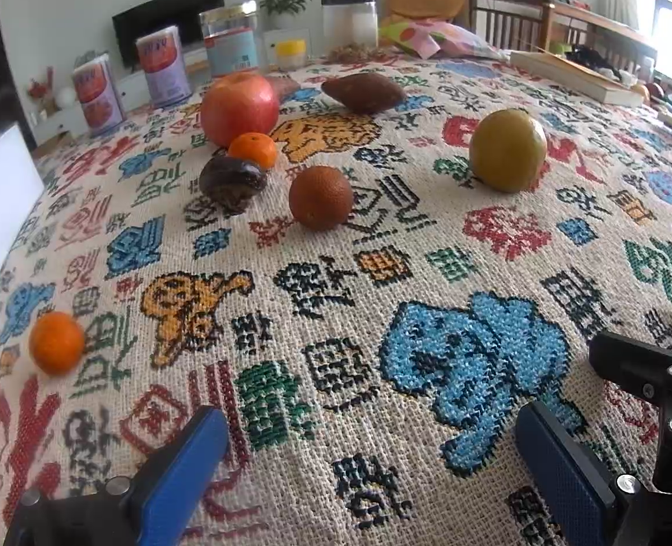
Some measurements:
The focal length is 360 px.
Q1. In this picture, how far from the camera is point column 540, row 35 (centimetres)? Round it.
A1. Somewhere near 139 cm.

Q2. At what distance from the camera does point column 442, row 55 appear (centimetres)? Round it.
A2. 49 cm, roughly.

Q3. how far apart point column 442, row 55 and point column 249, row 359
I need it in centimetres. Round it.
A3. Best guess: 56 cm.

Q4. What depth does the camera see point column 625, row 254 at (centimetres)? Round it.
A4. 15 cm from the camera.

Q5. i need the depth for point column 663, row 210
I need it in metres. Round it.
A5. Approximately 0.18 m.

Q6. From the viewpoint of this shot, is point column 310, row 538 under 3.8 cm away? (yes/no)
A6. No.

